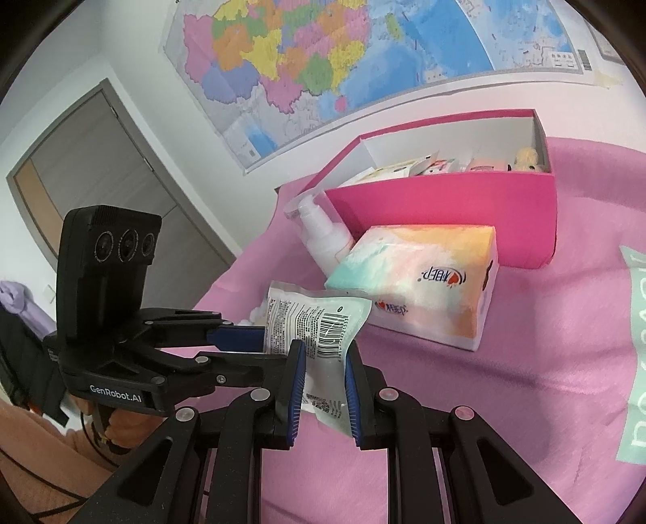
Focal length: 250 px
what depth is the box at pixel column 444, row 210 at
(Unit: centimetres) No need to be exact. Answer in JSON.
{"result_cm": 18}

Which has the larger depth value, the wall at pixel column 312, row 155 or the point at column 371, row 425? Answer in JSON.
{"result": "wall at pixel column 312, row 155"}

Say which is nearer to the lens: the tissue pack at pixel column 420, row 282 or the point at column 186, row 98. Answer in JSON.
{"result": "tissue pack at pixel column 420, row 282"}

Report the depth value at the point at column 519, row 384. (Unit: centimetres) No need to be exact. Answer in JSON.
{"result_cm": 11}

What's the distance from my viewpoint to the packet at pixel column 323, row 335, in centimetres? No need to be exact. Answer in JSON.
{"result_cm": 12}

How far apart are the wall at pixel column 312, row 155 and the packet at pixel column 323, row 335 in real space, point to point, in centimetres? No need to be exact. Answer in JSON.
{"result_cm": 51}

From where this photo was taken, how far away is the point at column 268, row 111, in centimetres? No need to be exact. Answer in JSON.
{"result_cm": 47}

